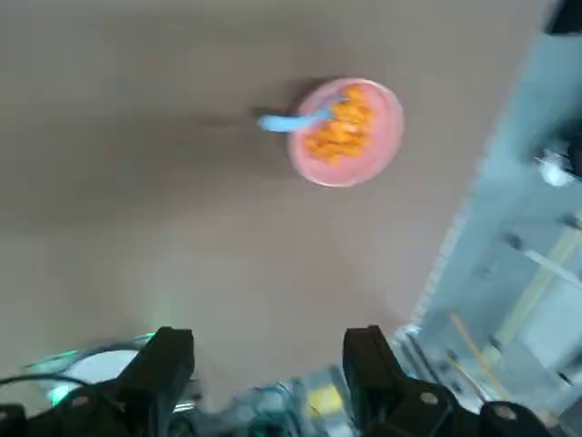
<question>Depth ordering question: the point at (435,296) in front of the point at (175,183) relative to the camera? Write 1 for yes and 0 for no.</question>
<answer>0</answer>
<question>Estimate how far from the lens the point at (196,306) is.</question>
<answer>59.0 cm</answer>
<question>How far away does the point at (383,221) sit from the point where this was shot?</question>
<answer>60.6 cm</answer>
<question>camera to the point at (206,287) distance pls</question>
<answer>57.1 cm</answer>
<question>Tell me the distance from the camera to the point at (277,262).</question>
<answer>58.7 cm</answer>
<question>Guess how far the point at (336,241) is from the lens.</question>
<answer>60.0 cm</answer>
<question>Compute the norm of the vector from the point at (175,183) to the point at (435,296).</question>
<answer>235.3 cm</answer>
